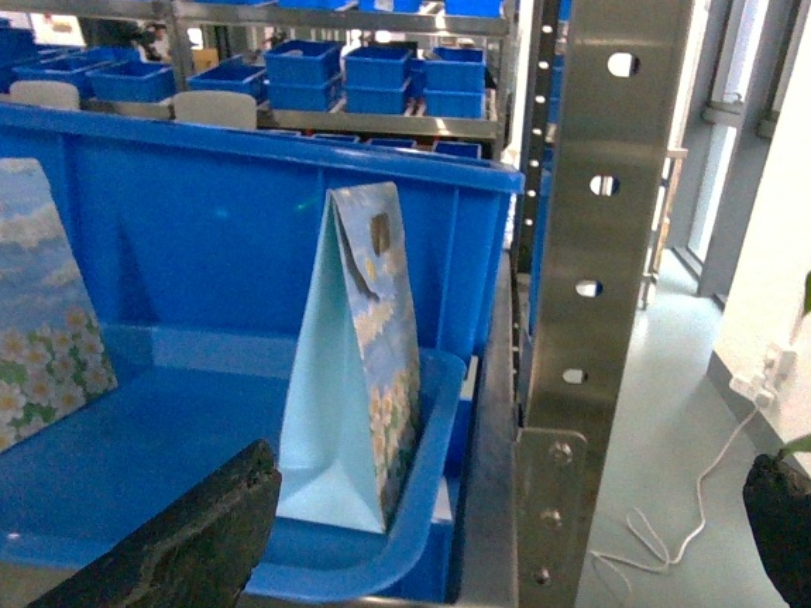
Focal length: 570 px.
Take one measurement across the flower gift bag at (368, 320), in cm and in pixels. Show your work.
Actual size: about 18.1 cm
Opposite edges: (334, 525), (391, 184)
Size in the image = sqrt((391 - 334)^2 + (525 - 184)^2) = 346 px
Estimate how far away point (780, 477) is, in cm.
8.9
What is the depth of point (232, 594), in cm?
8.3
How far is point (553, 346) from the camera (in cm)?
29.1
